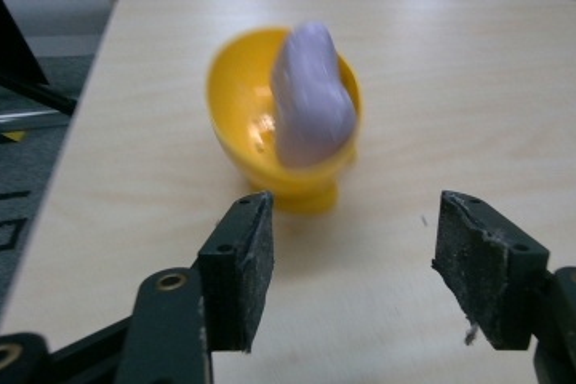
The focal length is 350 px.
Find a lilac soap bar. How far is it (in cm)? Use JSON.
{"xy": [314, 108], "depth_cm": 14.8}
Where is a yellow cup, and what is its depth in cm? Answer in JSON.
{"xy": [239, 98], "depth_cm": 20.1}
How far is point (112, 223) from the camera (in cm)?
18.2
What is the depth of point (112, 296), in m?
0.157
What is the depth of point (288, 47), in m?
0.162
